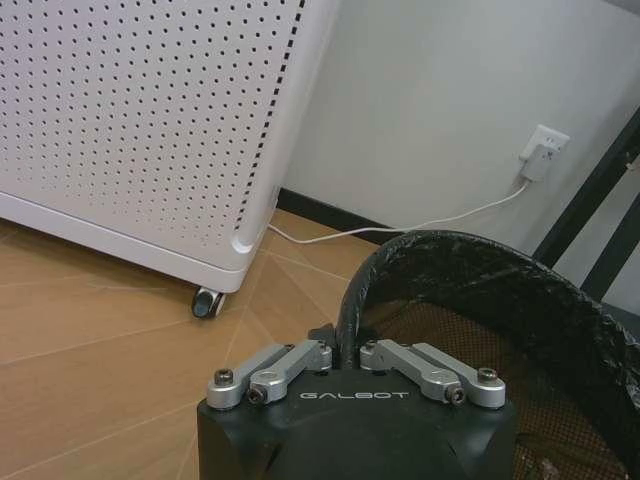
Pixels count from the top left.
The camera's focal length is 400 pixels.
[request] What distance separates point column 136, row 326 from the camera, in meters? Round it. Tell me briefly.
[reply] Along the camera's viewing axis, point column 136, row 326 is 0.57 m out.
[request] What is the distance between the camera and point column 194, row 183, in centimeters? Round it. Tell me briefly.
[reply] The distance from the camera to point column 194, row 183 is 53 cm.
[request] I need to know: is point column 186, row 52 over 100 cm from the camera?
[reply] no
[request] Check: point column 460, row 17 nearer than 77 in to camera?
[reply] yes
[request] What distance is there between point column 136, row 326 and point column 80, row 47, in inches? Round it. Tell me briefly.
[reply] Between point column 136, row 326 and point column 80, row 47, the distance is 14 in.
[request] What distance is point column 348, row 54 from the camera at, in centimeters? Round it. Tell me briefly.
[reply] Measured from the camera, point column 348, row 54 is 89 cm away.
